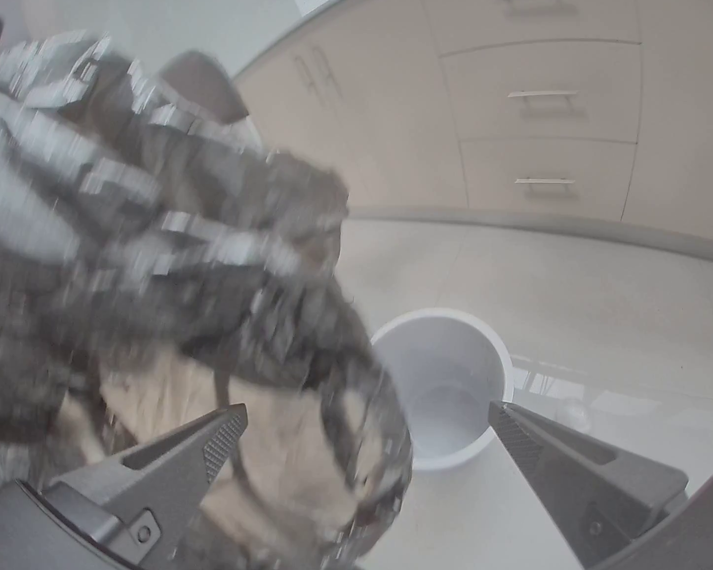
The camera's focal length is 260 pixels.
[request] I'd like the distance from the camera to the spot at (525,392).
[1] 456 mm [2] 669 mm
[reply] [1]
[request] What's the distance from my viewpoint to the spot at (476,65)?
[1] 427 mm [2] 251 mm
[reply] [1]
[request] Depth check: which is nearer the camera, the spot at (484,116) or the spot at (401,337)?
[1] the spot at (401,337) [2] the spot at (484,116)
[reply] [1]
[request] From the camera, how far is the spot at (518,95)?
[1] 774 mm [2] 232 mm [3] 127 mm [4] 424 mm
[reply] [4]
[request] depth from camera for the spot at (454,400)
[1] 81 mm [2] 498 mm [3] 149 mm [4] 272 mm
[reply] [2]
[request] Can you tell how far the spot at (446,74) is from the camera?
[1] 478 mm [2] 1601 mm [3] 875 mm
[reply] [1]
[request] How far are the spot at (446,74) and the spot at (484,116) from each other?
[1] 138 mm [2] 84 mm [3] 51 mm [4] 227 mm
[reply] [1]
